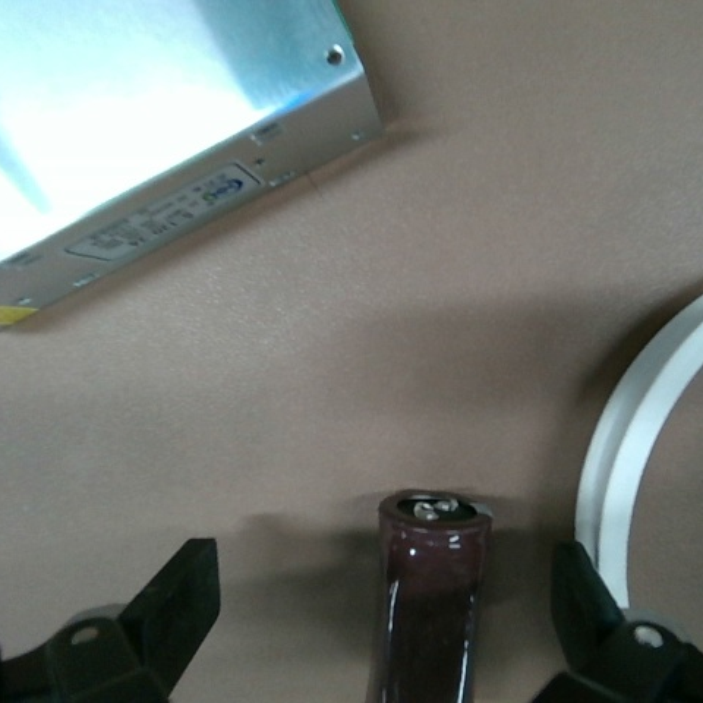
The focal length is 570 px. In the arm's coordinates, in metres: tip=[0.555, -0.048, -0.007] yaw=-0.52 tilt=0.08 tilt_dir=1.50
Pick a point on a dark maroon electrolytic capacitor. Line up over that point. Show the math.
Dark maroon electrolytic capacitor: pixel (431, 588)
Going straight down, the gripper lands at: (385, 572)
Gap right in the image ≈ 0.014 m
Gap up in the image ≈ 0.007 m (as if seen from straight overhead; perspective puts the point's pixel below the landing spot)
Image right, in the arm's axes = (cos(yaw), sin(yaw)) = (cos(-0.52), sin(-0.52)) = (0.868, -0.497)
Image up, in the arm's axes = (-sin(yaw), cos(yaw)) = (0.497, 0.868)
Move = gap right × image right + gap up × image up = 0.014 × (0.868, -0.497) + 0.007 × (0.497, 0.868) = (0.016, -0.001) m
Target = tip + move = (0.555, -0.048) + (0.016, -0.001) = (0.571, -0.049) m
Distance to move = √(0.016² + (-0.001)²) = 0.016 m
Already lined up (within 0.02 m)? 0.016 < 0.02, so yes
